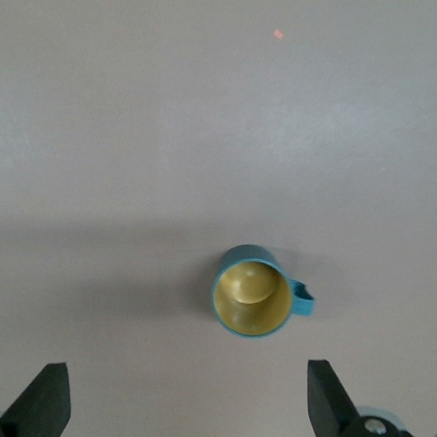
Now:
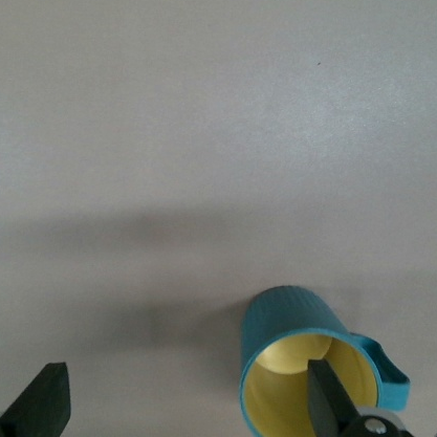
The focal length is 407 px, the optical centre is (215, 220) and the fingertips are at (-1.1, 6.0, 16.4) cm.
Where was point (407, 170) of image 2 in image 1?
[333, 175]
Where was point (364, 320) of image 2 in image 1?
[299, 271]
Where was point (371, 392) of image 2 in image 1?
[289, 301]
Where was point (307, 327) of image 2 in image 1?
[254, 259]
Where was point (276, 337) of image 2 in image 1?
[234, 263]
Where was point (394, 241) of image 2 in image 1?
[323, 220]
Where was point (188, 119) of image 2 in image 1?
[193, 131]
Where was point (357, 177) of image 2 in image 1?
[301, 177]
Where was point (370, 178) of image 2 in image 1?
[309, 179]
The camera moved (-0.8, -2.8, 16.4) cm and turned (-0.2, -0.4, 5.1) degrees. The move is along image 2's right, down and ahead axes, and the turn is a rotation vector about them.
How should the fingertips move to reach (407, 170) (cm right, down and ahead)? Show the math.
Match in image 1: (333, 175)
Lens distortion: small
Corrected for the turn = (333, 175) rotated by (0.2, 0.4, -5.1) degrees = (332, 163)
Disparity in x = 332 - 407 = -75 px
Pixels from centre = 332 - 215 = 117 px
Depth = (focal length * move right - pixels from centre * move ahead) / disparity = (407 * (-0.8) - 117 * 16.4) / (-75) = (-325.6 - 1918.8) / (-75) = -2244.4 / (-75) = 29.9 cm
Right of the camera = (x - centre x) * depth / focal length = (407 - 215) * 29.9 / 407 = 14.1 cm
Down from the camera = (y - centre y) * depth / focal length = (170 - 220) * 29.9 / 407 = -3.7 cm
From the fingertips = (right, down, depth) - fingertips = (14.1, -3.7, 29.9) - (-1.1, 6.0, 16.4) = (15.2, -9.7, 13.5) cm
Between the fingers? no
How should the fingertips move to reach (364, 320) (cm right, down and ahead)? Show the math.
Match in image 1: (299, 271)
Lens distortion: small
Corrected for the turn = (299, 271) rotated by (0.2, 0.4, -5.1) degrees = (306, 262)
Disparity in x = 306 - 364 = -58 px
Pixels from centre = 306 - 215 = 91 px
Depth = (focal length * move right - pixels from centre * move ahead) / disparity = (407 * (-0.8) - 91 * 16.4) / (-58) = (-325.6 - 1492.4) / (-58) = -1818 / (-58) = 31.3 cm
Right of the camera = (x - centre x) * depth / focal length = (364 - 215) * 31.3 / 407 = 11.5 cm
Down from the camera = (y - centre y) * depth / focal length = (320 - 220) * 31.3 / 407 = 7.7 cm
From the fingertips = (right, down, depth) - fingertips = (11.5, 7.7, 31.3) - (-1.1, 6.0, 16.4) = (12.6, 1.7, 14.9) cm
Between the fingers? no
